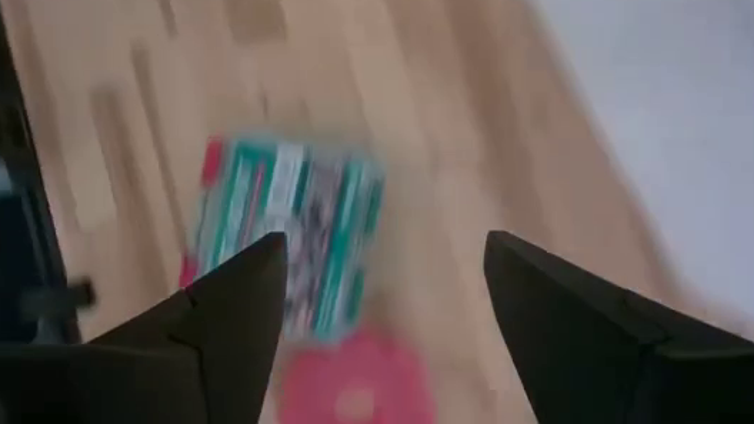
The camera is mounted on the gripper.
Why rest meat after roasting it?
Resting lets the juices settle back through the meat, so less runs out when it's cut.
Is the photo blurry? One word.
Yes
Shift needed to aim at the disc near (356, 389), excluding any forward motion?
0.001 meters to the left / 0.248 meters down.
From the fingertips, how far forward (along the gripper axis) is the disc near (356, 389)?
0.199 meters.
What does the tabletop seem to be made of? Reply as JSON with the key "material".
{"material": "wood"}
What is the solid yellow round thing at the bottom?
It's pink, not yellow.
